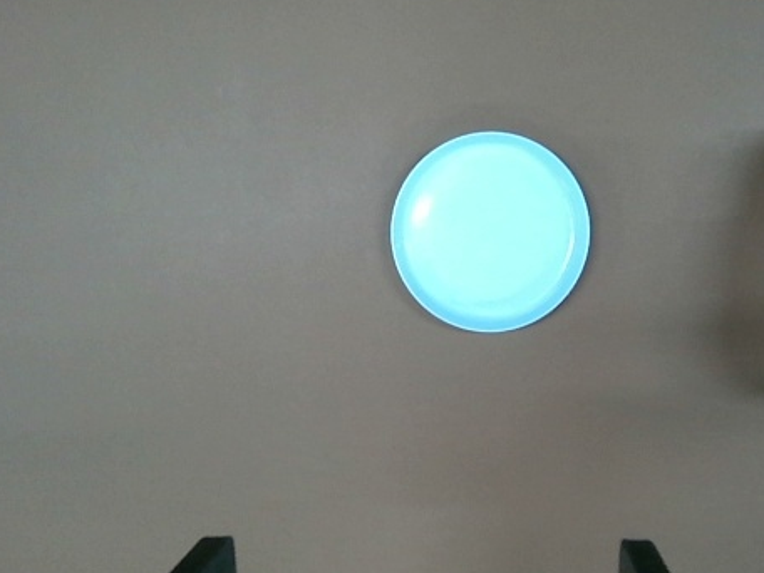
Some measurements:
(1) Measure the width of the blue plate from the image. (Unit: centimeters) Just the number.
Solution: 18.6
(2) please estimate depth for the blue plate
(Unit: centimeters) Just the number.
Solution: 61.7
